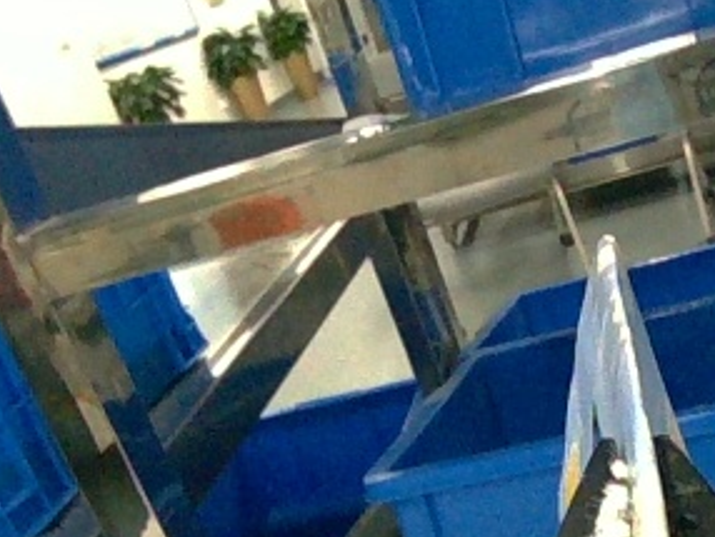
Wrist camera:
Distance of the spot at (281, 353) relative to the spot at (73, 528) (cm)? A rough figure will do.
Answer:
roughly 32 centimetres
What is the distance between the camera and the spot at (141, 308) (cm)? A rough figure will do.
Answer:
roughly 92 centimetres
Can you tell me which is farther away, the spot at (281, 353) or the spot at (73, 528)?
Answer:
the spot at (281, 353)
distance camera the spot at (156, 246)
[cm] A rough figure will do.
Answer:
roughly 57 centimetres
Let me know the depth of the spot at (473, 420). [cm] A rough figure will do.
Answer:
roughly 92 centimetres
